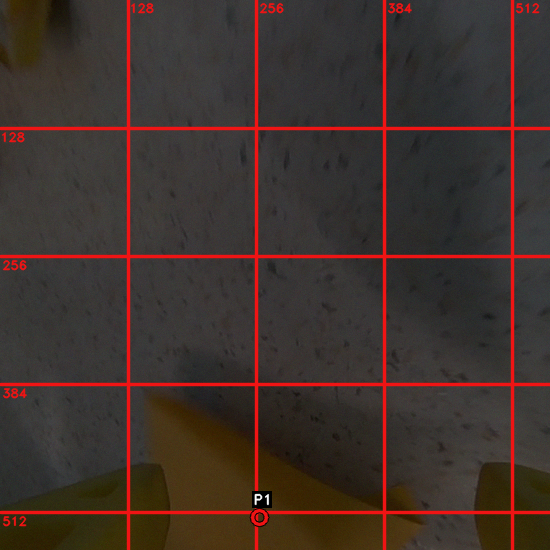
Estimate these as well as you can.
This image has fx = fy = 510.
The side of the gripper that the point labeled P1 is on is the left.
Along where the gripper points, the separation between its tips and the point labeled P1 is 2.8 cm.
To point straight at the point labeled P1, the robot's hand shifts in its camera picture down.
